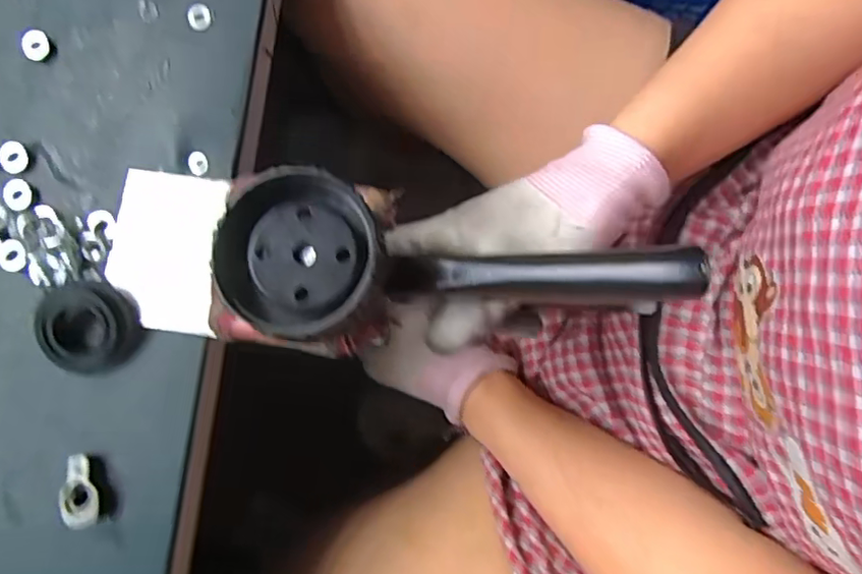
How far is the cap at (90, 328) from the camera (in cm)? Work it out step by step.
Edges: (33, 331), (146, 331)
Actual size ≈ 5.3 cm
Size in pixels = 146 − 33 = 113 px
Focal length ≈ 580 px
Distance from the camera = focal length × actual size / size in pixels = 580 × 5.3 / 113 = 27.2 cm
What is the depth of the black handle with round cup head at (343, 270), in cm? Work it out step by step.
Edges: (230, 198), (702, 295)
Actual size ≈ 19.3 cm
Size in pixels = √((702 − 230)² + (295 − 198)²) = 482 px
Distance from the camera = focal length × actual size / size in pixels = 580 × 19.3 / 482 = 23.2 cm
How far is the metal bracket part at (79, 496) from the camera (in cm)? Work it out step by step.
Edges: (72, 455), (83, 529)
Actual size ≈ 3.4 cm
Size in pixels = √((83 − 72)² + (529 − 455)²) = 75 px
Distance from the camera = focal length × actual size / size in pixels = 580 × 3.4 / 75 = 26.3 cm
